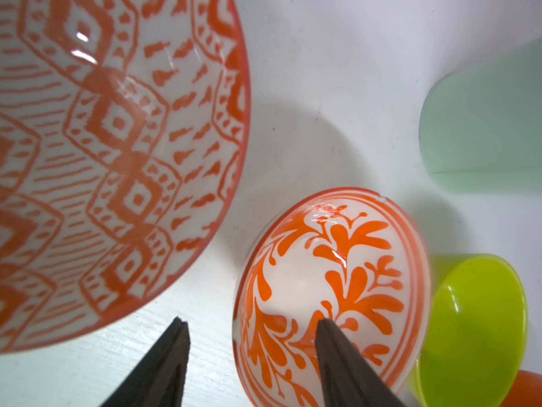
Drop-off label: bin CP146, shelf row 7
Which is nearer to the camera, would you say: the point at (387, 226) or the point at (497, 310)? The point at (387, 226).
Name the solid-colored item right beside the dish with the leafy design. The lime green cup
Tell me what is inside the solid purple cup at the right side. There is no purple cup there; the cup at the right side is lime green and looks empty.
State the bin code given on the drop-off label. The bin code is CP146.
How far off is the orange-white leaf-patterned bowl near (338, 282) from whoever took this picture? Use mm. 159 mm.
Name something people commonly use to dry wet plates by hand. A dish towel
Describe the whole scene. Several colorful dishes sit on a white surface, including two with orange and white patterns. A lime green cup and a pale green object are on the right, with a bit of something orange in the corner. Dark gripper fingers reach in from the bottom edge.
